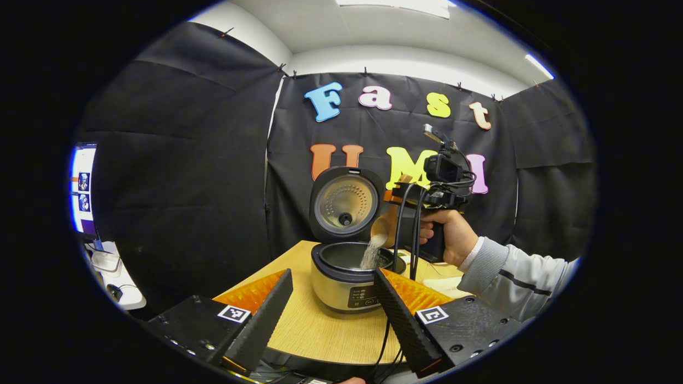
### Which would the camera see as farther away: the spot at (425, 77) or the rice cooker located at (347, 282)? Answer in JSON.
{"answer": "spot at (425, 77)"}

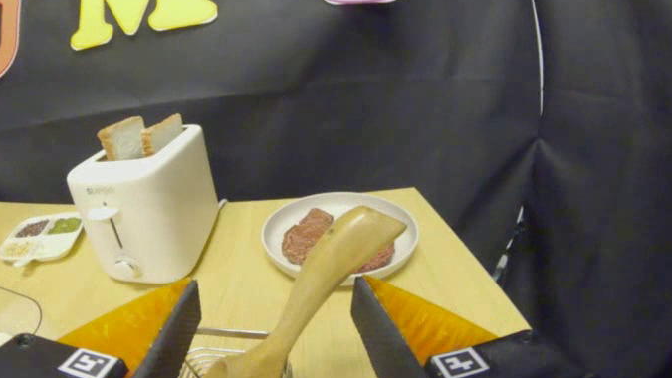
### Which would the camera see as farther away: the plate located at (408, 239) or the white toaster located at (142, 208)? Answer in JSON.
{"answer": "plate"}

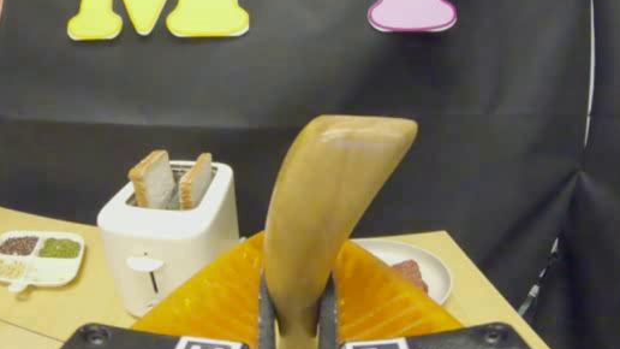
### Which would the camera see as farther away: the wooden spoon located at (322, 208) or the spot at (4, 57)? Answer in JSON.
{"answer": "spot at (4, 57)"}

